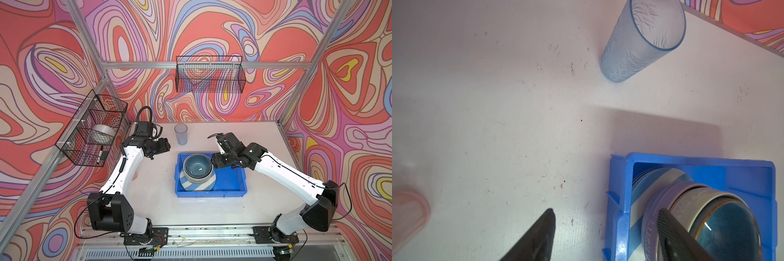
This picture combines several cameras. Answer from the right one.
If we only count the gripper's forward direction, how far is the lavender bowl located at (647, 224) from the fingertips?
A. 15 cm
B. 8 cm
B.

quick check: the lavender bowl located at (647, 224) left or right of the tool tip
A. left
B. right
B.

